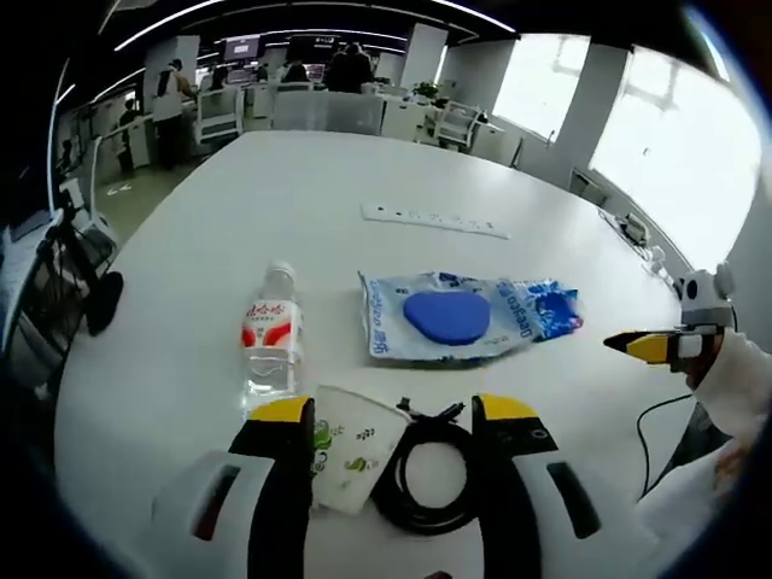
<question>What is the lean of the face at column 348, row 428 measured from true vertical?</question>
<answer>81°</answer>
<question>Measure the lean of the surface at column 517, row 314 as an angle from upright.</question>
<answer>57°</answer>
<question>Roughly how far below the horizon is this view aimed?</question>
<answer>46°</answer>
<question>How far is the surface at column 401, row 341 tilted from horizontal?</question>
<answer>9°</answer>
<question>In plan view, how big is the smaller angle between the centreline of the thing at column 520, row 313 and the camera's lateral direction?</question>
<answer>7°</answer>
